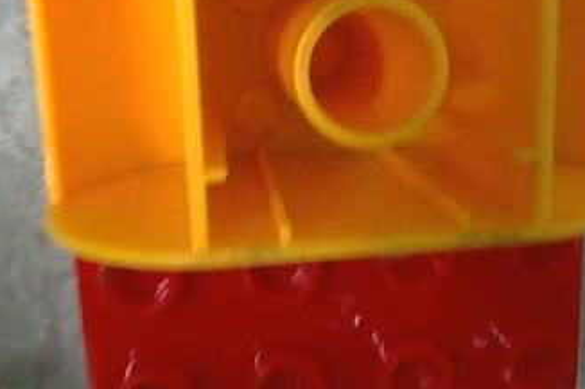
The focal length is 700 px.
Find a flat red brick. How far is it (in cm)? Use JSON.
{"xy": [331, 359], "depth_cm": 8.6}
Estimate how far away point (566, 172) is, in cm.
8.0
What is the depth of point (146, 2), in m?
0.088
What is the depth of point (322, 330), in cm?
8.5
